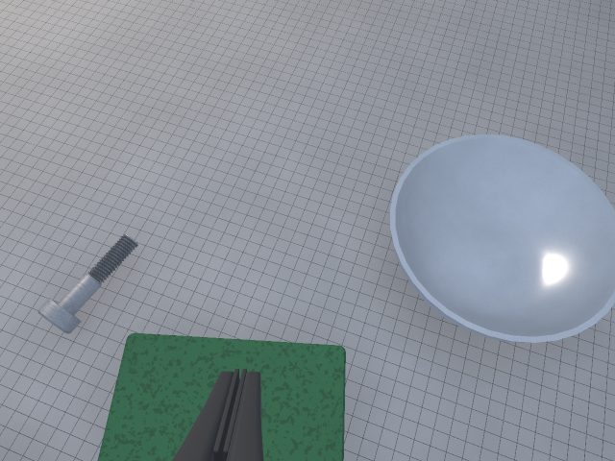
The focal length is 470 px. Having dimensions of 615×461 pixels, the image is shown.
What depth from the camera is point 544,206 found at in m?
0.300

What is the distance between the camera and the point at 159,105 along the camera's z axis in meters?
0.364

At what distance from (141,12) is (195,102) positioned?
120 millimetres

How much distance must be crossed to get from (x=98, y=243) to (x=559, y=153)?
1.098 ft

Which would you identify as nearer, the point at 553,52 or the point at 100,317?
the point at 100,317

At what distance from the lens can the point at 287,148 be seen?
0.346m

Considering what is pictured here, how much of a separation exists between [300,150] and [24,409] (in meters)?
0.237

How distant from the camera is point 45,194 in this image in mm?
325

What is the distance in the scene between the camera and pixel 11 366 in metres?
0.271

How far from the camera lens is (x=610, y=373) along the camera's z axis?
273 mm

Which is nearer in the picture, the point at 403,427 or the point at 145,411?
the point at 145,411

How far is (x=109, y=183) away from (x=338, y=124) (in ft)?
0.569

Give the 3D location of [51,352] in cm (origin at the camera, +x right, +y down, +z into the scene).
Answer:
(-15.1, 7.2, 27.5)

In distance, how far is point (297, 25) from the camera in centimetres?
40.7

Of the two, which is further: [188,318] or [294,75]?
[294,75]

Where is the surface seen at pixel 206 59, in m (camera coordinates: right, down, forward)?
(-0.084, -0.143, 0.387)

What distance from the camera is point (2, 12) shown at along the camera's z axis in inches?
16.19
